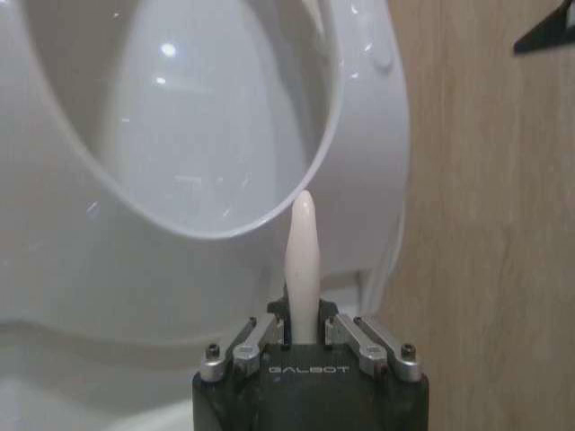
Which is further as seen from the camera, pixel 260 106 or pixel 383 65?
pixel 260 106

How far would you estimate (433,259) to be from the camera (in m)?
0.598

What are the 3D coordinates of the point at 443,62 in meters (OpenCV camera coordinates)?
(0.309, -0.241, 0.595)

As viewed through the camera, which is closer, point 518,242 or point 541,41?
point 541,41

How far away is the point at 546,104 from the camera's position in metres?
0.448

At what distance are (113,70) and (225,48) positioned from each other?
0.106m

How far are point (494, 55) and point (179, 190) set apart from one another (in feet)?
1.835

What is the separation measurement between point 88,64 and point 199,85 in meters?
0.089

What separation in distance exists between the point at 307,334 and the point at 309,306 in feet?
0.038

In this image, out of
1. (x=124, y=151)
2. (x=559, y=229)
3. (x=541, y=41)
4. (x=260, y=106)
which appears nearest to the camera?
(x=541, y=41)

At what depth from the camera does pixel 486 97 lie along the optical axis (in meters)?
0.523

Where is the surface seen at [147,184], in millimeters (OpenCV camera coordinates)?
(-123, -23, 250)

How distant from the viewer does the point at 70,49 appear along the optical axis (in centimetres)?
22.2

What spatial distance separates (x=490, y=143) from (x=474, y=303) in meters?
0.216

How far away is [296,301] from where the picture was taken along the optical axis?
0.158m

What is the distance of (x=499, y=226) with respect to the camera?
1.631 ft

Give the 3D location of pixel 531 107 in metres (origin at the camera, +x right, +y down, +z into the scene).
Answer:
(0.382, -0.135, 0.465)

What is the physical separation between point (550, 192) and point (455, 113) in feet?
0.635

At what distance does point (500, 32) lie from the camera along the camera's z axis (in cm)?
50.7

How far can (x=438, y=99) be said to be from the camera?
602 mm

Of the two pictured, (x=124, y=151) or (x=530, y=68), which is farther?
(x=530, y=68)

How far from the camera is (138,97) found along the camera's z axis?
10.10 inches

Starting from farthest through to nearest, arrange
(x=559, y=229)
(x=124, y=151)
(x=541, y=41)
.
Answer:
(x=559, y=229) > (x=124, y=151) > (x=541, y=41)
